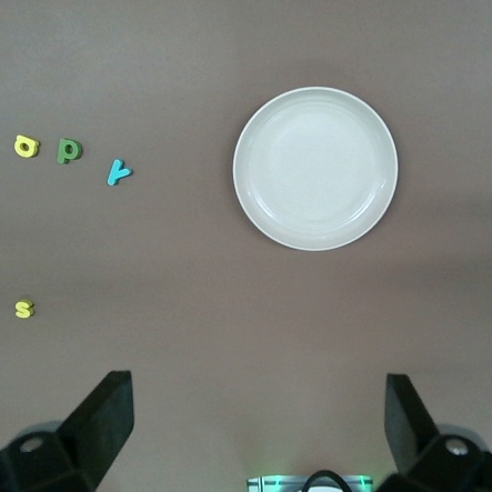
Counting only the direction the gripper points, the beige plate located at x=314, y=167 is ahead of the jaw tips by 38.7 centimeters.
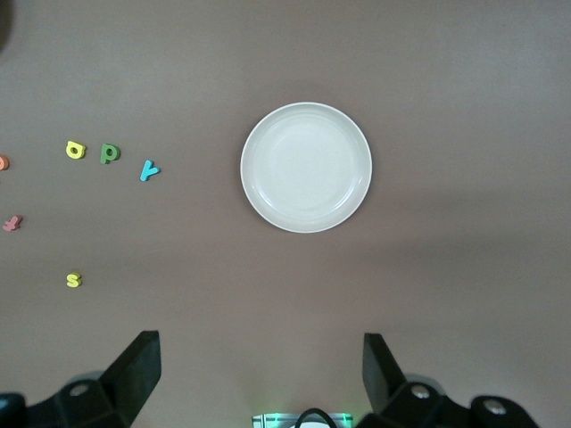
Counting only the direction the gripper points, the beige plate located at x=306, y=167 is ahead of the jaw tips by 39.1 centimeters.
